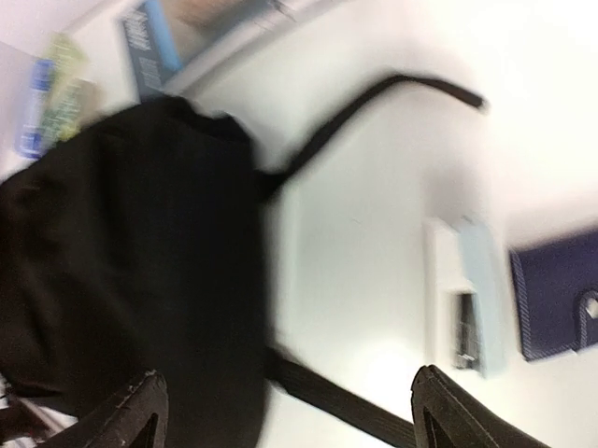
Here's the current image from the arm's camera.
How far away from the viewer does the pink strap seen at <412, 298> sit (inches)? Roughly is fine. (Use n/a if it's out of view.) n/a
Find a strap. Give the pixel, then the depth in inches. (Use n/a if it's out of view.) <362, 100>, 9 inches
